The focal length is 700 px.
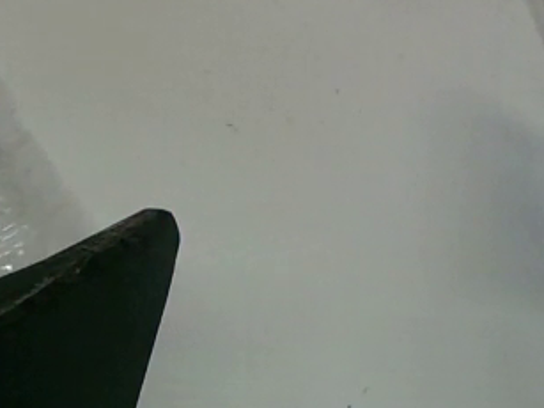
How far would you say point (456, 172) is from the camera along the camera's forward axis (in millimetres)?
473

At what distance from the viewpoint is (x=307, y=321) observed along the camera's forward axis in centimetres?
39.2

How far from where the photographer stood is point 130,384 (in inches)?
5.34

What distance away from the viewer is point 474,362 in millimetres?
483

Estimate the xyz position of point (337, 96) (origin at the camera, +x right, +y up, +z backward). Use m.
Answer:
(0.039, 0.063, -0.406)

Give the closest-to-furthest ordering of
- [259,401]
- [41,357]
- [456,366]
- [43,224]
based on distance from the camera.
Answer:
[41,357]
[43,224]
[259,401]
[456,366]

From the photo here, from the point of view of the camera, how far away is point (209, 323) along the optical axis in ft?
1.16

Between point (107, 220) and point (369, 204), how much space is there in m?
0.16

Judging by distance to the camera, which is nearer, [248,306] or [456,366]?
[248,306]

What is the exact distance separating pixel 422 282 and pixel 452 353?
0.06 metres

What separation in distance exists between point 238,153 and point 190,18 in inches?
2.80

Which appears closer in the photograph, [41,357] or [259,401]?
[41,357]

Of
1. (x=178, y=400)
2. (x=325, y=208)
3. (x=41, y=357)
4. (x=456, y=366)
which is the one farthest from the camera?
(x=456, y=366)

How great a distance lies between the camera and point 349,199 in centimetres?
41.2

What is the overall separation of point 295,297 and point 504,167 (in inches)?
8.53

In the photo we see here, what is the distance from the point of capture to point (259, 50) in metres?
0.37

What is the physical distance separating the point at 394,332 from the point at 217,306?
0.13m

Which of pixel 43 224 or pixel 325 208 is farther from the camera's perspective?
pixel 325 208

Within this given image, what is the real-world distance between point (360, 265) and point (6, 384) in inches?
13.15

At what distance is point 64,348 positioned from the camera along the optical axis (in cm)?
10.9

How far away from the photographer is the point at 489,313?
0.49m

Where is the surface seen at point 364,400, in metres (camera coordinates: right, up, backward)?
(0.055, -0.116, -0.418)

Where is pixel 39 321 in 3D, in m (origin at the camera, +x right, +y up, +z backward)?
(-0.031, -0.016, -0.101)
